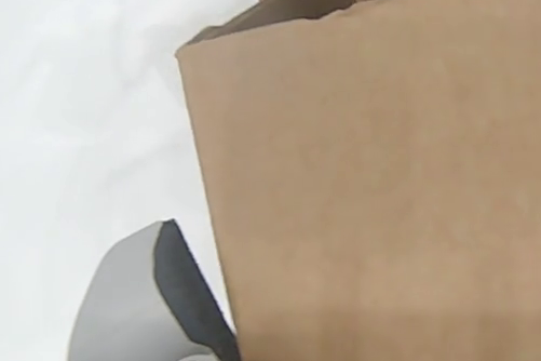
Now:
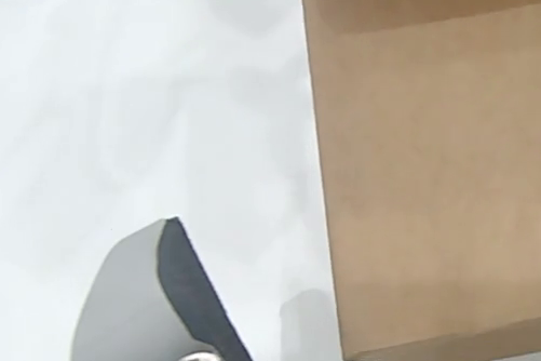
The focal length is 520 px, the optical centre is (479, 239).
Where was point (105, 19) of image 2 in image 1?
[155, 51]
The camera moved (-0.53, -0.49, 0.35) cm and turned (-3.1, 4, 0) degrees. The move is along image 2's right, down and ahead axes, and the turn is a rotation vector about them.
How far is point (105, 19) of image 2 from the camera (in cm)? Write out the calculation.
Match in image 1: (155, 51)
Lens distortion: too large to triangulate
Depth by eye ≈ 21.2 cm
